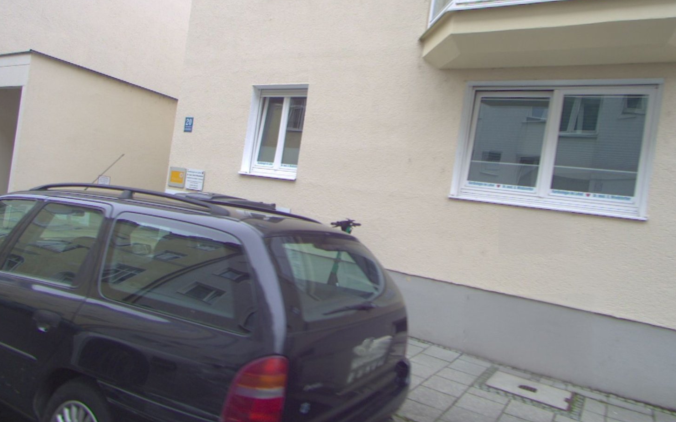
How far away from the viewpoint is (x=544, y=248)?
16.1ft

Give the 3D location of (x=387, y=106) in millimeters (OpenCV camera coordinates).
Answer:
(648, -1315, 5985)

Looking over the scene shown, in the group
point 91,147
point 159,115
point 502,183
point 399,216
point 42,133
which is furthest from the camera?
point 159,115

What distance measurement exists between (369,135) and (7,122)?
41.6ft

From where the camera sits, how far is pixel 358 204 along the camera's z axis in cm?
611

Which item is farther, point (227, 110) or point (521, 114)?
point (227, 110)

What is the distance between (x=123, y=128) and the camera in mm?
12933

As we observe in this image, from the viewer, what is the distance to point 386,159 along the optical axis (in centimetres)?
594

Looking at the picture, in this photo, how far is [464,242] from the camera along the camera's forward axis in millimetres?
5347

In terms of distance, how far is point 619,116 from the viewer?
4836 mm

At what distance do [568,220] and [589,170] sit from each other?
58 cm

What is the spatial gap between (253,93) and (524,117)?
13.2 ft

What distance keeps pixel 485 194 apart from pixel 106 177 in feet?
35.7

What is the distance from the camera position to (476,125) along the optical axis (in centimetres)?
566

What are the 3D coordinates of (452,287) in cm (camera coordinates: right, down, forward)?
(134, 86, 537)

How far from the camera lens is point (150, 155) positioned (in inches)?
540

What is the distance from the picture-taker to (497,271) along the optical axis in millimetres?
5122

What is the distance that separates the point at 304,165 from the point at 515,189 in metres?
2.87

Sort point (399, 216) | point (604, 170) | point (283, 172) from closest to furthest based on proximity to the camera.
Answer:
point (604, 170) → point (399, 216) → point (283, 172)

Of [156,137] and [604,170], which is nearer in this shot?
[604,170]

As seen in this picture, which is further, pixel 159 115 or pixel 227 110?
pixel 159 115

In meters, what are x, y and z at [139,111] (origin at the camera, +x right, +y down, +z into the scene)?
(-5.70, -2.75, 13.25)

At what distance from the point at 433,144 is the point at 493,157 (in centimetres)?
72
